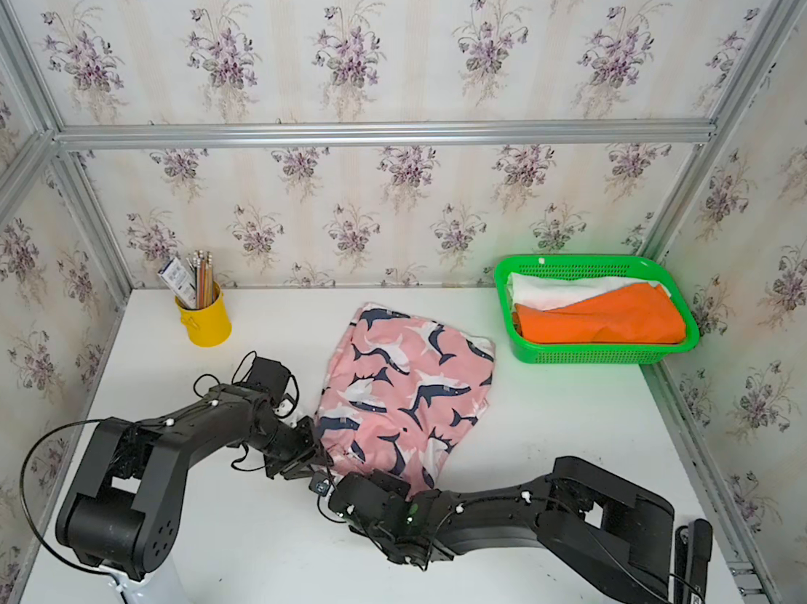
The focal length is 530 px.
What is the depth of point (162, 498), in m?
0.482
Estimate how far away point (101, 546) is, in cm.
47.8
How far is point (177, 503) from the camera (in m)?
0.509
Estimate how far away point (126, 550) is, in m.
0.473
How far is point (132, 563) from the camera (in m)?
0.475
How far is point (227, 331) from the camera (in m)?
1.143
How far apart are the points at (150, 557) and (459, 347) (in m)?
0.751
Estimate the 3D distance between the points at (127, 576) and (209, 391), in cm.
25.6
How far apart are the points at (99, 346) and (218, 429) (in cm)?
68.5
